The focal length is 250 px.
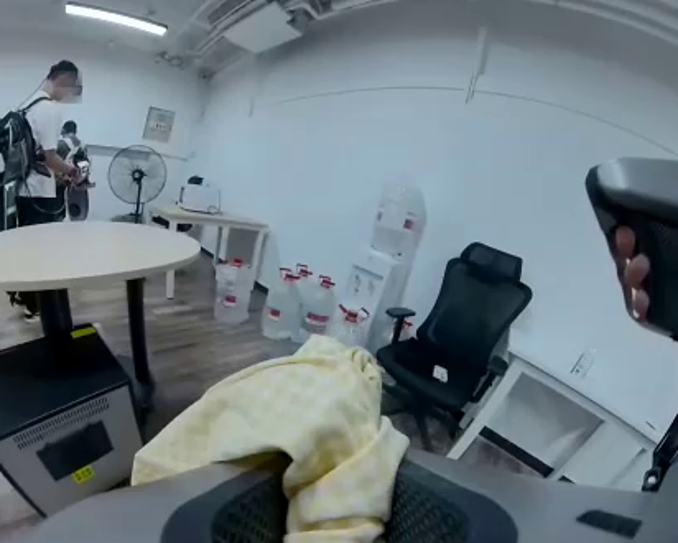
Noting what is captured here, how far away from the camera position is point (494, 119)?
5.308ft

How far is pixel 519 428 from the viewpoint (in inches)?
49.61

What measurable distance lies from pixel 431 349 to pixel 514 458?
3.368ft

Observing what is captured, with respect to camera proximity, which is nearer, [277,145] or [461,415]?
[461,415]

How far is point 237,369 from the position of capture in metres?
1.512

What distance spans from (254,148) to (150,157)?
6.030 feet

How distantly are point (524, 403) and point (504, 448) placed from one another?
14.53 inches

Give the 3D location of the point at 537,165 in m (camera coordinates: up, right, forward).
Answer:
(0.788, 1.339, 1.454)

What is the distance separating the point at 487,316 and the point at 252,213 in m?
2.946

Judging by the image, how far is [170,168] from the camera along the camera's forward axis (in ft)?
14.720

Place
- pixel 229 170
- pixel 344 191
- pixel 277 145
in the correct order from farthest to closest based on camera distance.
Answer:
1. pixel 229 170
2. pixel 277 145
3. pixel 344 191

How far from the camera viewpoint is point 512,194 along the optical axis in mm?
1557

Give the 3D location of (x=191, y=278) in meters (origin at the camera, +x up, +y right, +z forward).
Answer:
(-0.035, -1.876, 2.922)

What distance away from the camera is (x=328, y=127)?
99.46 inches

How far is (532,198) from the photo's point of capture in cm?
147.8

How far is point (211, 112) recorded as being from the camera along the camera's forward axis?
166.16 inches

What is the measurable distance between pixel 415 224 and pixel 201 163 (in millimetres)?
4386

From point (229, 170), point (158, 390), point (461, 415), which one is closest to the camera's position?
point (158, 390)

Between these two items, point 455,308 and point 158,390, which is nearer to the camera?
point 158,390

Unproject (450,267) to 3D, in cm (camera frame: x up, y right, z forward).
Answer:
(4.6, 75.6, 164.6)

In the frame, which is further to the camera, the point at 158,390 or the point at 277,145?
the point at 277,145

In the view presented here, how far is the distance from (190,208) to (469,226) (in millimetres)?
2646

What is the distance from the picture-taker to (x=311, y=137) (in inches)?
104.52
